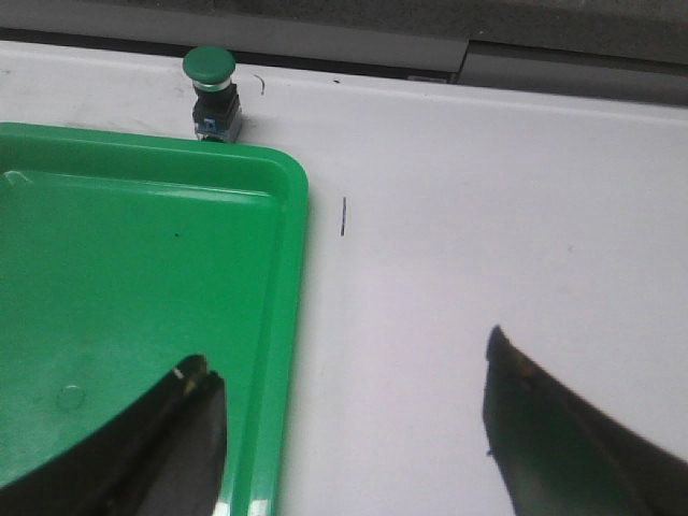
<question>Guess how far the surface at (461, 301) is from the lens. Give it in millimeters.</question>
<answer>Roughly 386 millimeters from the viewpoint.</answer>
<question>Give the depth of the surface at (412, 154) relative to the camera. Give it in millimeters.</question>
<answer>Roughly 461 millimeters from the viewpoint.</answer>
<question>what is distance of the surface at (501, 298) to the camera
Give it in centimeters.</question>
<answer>It's roughly 39.1 centimeters from the lens.</answer>
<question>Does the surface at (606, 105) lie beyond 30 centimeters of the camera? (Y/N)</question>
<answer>Y</answer>
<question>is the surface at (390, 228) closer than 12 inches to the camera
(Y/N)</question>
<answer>N</answer>
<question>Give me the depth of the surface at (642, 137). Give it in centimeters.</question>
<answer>Approximately 49.6 centimeters.</answer>
